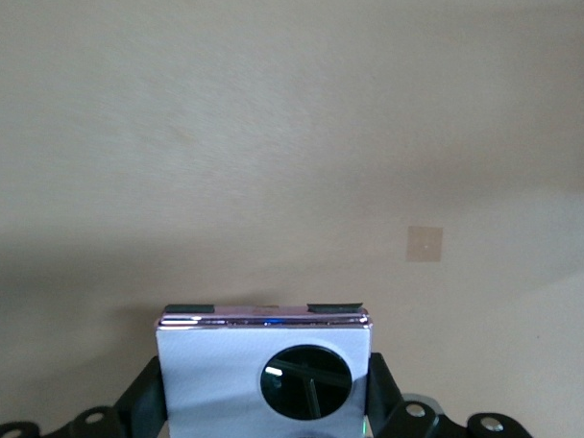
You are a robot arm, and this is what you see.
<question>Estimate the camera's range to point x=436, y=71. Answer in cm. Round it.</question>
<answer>25</answer>
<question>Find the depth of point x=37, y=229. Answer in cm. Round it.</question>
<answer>17</answer>
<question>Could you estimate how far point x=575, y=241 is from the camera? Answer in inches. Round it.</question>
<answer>12</answer>
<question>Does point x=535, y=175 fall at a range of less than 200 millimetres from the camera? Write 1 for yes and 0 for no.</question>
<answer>0</answer>
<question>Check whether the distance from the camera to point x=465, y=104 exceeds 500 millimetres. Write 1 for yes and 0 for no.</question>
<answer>0</answer>
